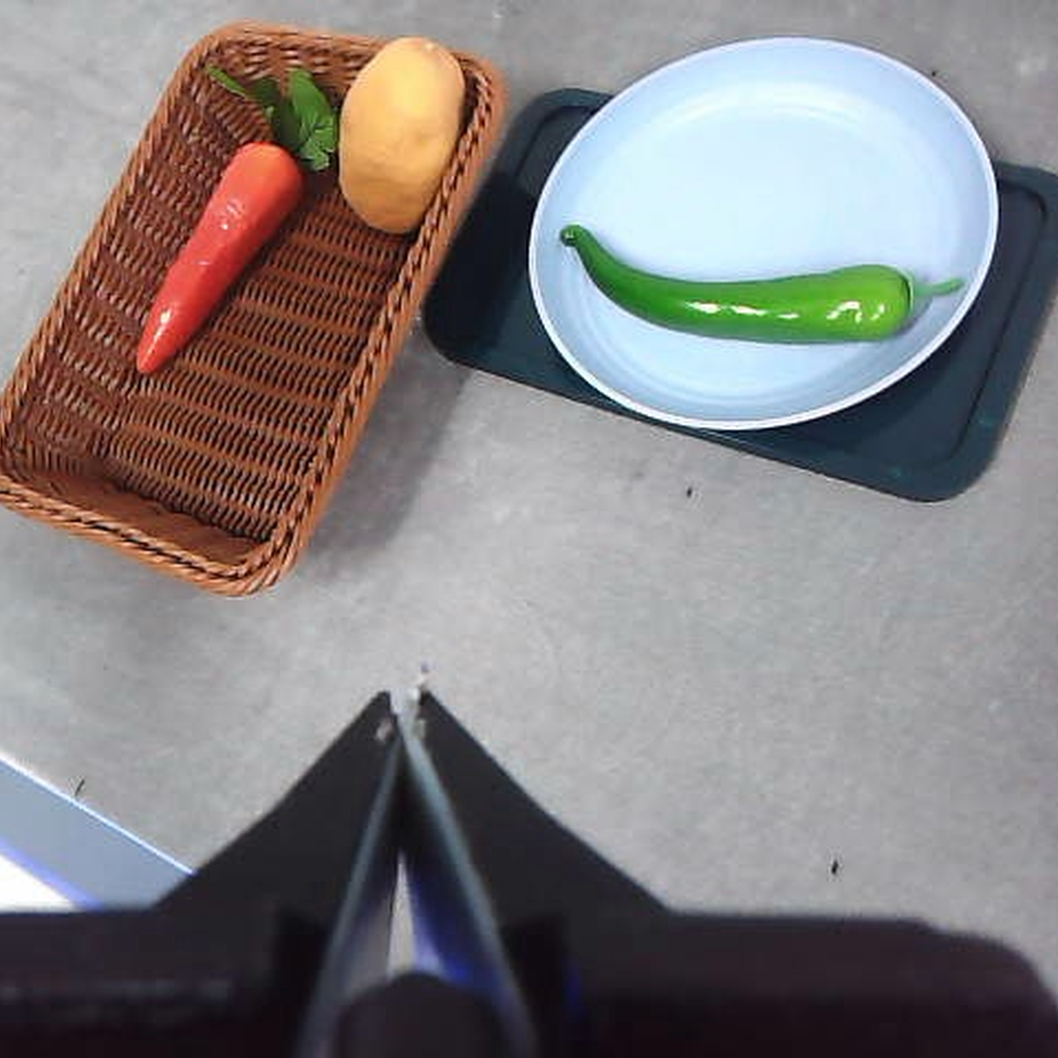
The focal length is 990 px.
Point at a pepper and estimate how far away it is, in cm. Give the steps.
Position in the image: (743, 300)
Edges: (589, 274), (912, 316)
Size in pixels = √((912 - 589)² + (316 - 274)²) = 326 px
True size ≈ 14.0 cm
Distance = focal length × true size / size in pixels = 990 × 14.0 / 326 = 42.5 cm
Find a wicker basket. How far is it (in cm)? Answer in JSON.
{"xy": [80, 472], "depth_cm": 52.1}
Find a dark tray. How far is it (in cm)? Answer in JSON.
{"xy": [981, 433], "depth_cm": 41.4}
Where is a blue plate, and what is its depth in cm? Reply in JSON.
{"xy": [915, 133], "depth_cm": 44.3}
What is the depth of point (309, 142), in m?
0.532
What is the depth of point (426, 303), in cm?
51.7
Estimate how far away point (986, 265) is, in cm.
40.8
